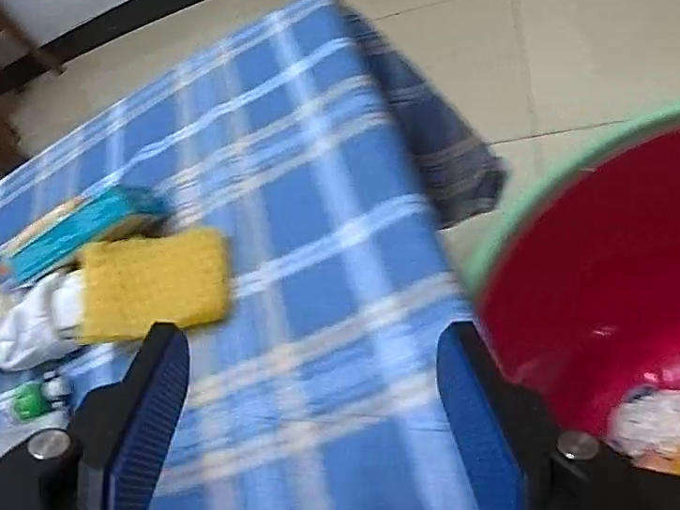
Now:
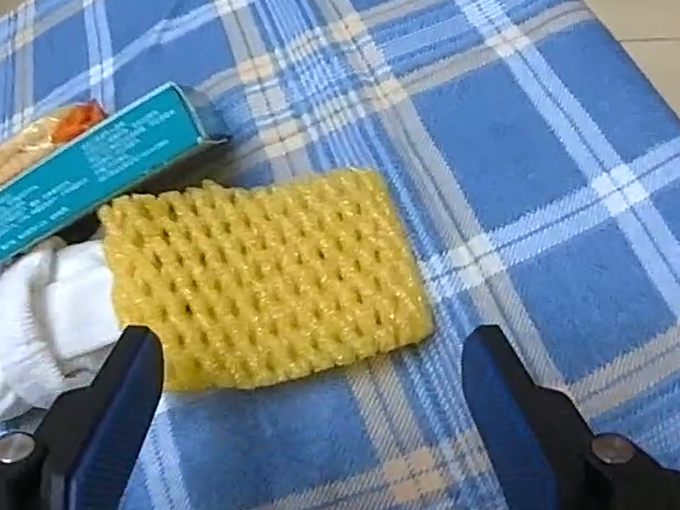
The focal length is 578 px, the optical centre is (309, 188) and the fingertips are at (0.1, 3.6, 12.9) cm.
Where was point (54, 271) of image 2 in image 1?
[62, 283]
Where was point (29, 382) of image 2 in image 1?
[40, 339]
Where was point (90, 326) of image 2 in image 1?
[74, 311]
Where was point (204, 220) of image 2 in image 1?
[132, 254]
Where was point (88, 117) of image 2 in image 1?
[83, 201]
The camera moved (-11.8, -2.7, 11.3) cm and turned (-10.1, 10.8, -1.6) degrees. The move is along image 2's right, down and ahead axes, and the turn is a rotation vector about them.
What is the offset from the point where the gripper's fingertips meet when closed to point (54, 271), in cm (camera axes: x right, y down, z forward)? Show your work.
Match in image 1: (62, 283)
Lens distortion: too large to triangulate
Depth by eye ~ 16.3 cm
Right of the camera ~ -7.8 cm
Down from the camera ~ 2.5 cm
Offset = (right, down, depth) - fingertips = (-7.8, 2.5, 16.3) - (0.1, 3.6, 12.9) = (-7.9, -1.1, 3.4) cm
Between the fingers? no
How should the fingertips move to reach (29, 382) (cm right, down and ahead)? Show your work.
Match in image 1: (40, 339)
Lens distortion: large, but it mostly cancels out here
With the camera's turn undone = (40, 339) rotated by (10.1, -10.8, 1.6) degrees = (-99, 235)
Shift in y = 235 - 382 = -147 px
Pixels from centre = 235 - 188 = 47 px
Depth = (focal length * move down - pixels from centre * move ahead) / shift = (578 * (-2.7) - 47 * 11.3) / (-147) = (-1560.6 - 531.1) / (-147) = -2091.7 / (-147) = 14.2 cm
Right of the camera ~ -7.9 cm
Down from the camera ~ 5.5 cm
Offset = (right, down, depth) - fingertips = (-7.9, 5.5, 14.2) - (0.1, 3.6, 12.9) = (-8.0, 1.9, 1.3) cm
Between the fingers? no
